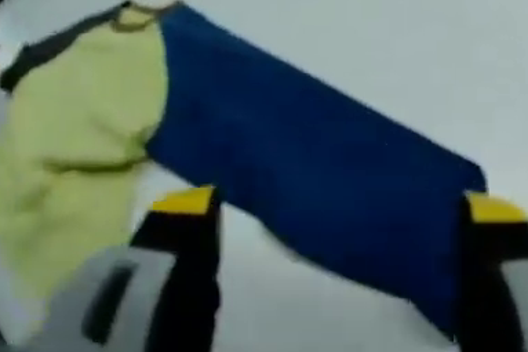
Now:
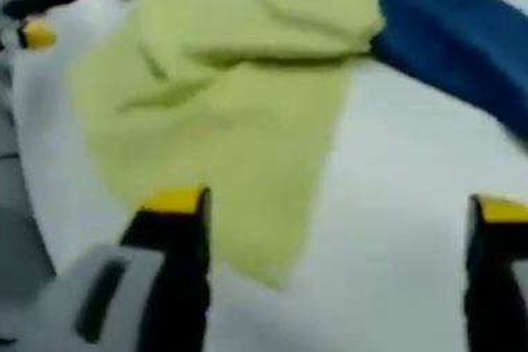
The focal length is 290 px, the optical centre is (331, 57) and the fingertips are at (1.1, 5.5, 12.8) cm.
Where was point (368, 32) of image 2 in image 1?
[144, 137]
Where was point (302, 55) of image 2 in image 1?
[99, 164]
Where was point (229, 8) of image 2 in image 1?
[64, 114]
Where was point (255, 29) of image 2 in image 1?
[75, 136]
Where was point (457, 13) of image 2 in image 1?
[234, 98]
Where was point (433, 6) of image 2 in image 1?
[216, 91]
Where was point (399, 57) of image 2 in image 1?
[173, 159]
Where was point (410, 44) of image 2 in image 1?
[182, 144]
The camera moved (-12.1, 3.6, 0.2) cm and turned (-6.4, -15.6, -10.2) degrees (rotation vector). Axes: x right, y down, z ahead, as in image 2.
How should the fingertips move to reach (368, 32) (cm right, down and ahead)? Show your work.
Same point in image 1: (144, 137)
Lens distortion: too large to triangulate
Depth ~ 21.3 cm
Right of the camera = (x - centre x) * depth / focal length = (368 - 331) * 21.3 / 290 = 2.7 cm
Down from the camera = (y - centre y) * depth / focal length = (32 - 57) * 21.3 / 290 = -1.8 cm
From the fingertips = (right, down, depth) - fingertips = (2.7, -1.8, 21.3) - (1.1, 5.5, 12.8) = (1.6, -7.3, 8.5) cm
Between the fingers? no
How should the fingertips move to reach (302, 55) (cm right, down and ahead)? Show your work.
Same point in image 1: (99, 164)
Lens distortion: too large to triangulate
Depth ~ 21.8 cm
Right of the camera = (x - centre x) * depth / focal length = (302 - 331) * 21.8 / 290 = -2.2 cm
Down from the camera = (y - centre y) * depth / focal length = (55 - 57) * 21.8 / 290 = -0.2 cm
From the fingertips = (right, down, depth) - fingertips = (-2.2, -0.2, 21.8) - (1.1, 5.5, 12.8) = (-3.3, -5.7, 9.0) cm
Between the fingers? no
